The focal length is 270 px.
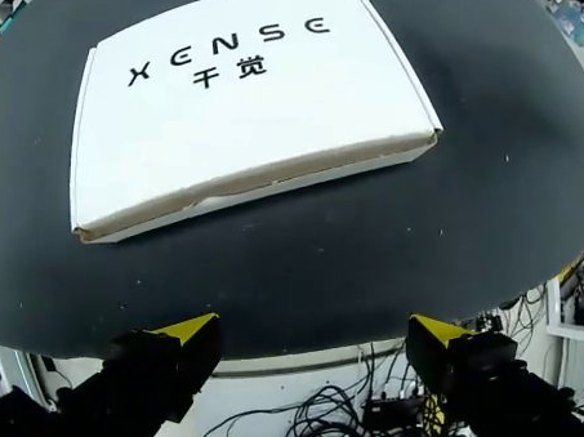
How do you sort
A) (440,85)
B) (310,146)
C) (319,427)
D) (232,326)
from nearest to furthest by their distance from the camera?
1. (310,146)
2. (232,326)
3. (440,85)
4. (319,427)

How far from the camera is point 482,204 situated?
15.2cm

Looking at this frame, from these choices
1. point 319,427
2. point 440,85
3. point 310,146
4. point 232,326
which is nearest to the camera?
point 310,146

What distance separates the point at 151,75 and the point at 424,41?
0.208 metres

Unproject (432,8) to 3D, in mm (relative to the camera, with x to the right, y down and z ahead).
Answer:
(134, -213, 184)

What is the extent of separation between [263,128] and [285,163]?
0.75 inches

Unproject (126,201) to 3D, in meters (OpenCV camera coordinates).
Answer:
(-0.078, -0.008, 0.111)

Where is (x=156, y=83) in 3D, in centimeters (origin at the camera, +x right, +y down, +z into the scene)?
(-7.5, -7.3, 12.2)

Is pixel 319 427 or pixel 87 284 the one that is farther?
pixel 319 427

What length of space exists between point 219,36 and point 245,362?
87.2 cm

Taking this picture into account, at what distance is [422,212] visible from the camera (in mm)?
151

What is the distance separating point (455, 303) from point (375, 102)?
0.129 metres

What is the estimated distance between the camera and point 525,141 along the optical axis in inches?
6.35

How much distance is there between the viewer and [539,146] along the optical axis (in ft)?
0.530

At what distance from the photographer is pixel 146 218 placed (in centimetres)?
12.3

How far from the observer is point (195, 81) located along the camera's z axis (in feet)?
0.398

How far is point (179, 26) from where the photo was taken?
13.0cm

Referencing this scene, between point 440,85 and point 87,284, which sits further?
point 440,85

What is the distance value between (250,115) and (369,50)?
0.247ft

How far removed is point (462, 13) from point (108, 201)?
0.350 meters

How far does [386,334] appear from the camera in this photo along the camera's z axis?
14.1cm

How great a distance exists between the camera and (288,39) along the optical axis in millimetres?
126

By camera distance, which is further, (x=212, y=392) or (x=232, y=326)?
(x=212, y=392)
